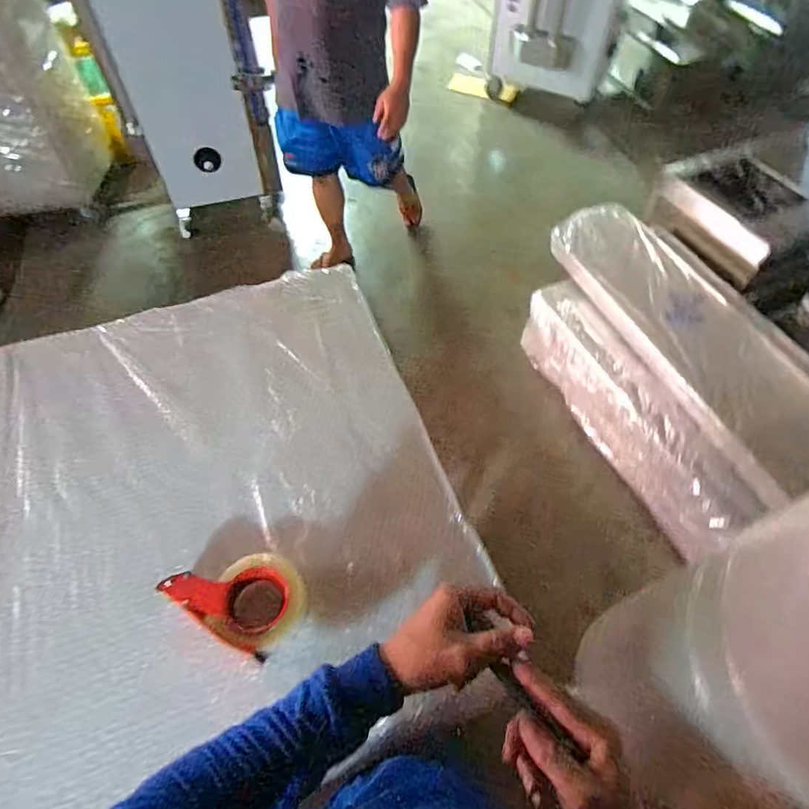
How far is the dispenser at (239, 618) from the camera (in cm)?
66.9
